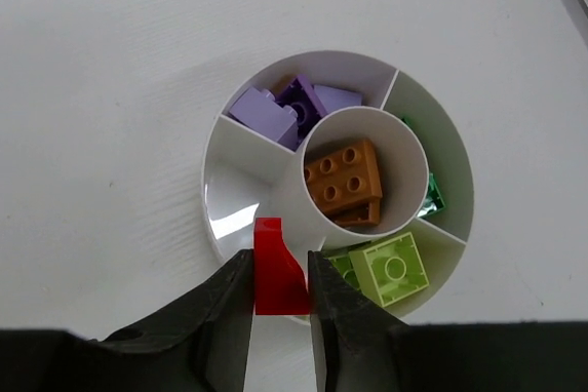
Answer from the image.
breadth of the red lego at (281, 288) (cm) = 1.6
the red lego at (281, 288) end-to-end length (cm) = 3.1
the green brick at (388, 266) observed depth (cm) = 21.5
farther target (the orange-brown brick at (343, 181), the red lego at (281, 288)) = orange-brown brick
